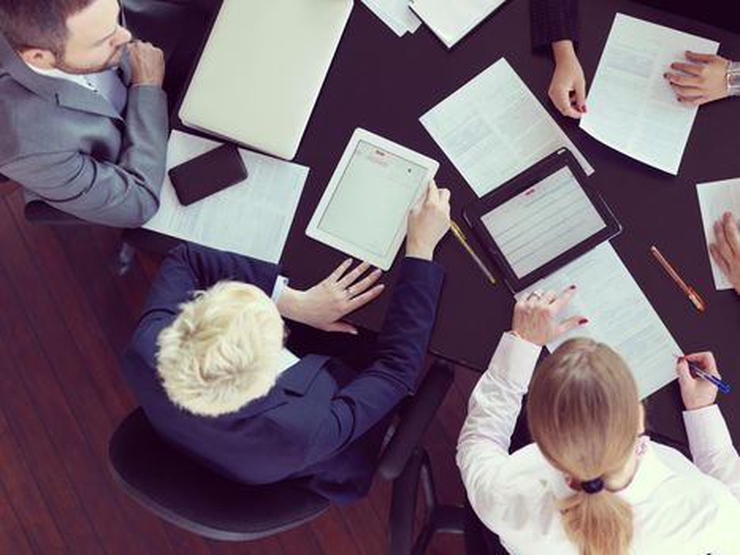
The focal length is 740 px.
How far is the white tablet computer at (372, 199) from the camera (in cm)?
154.9
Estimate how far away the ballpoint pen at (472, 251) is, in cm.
151.4
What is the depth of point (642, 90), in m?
1.56
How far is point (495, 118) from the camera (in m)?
1.55
